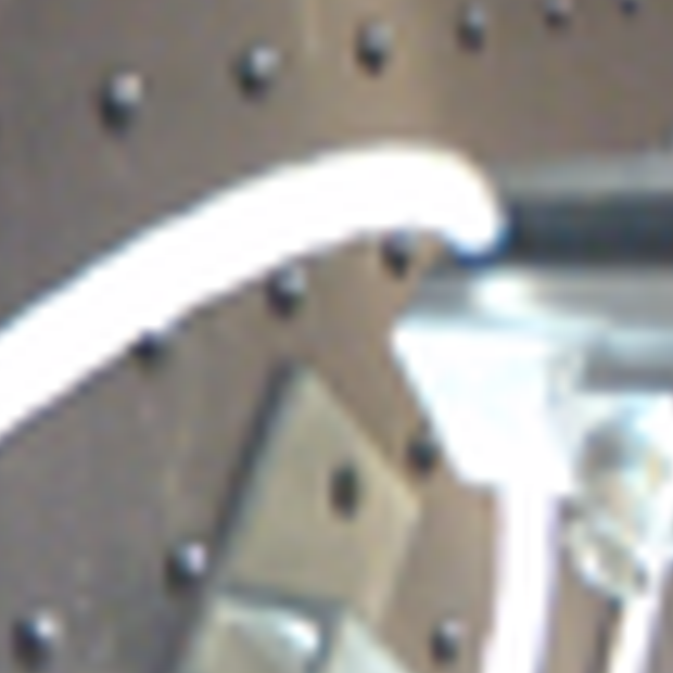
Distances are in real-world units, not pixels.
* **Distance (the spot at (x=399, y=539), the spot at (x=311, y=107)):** 5.2 centimeters
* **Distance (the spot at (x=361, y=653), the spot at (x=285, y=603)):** 1.2 centimeters
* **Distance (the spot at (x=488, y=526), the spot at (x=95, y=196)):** 8.7 centimeters
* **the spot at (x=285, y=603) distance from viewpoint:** 17.4 centimeters
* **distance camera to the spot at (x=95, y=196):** 17.5 centimeters
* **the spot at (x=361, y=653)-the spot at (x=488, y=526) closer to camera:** the spot at (x=361, y=653)
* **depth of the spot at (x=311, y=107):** 20.1 centimeters
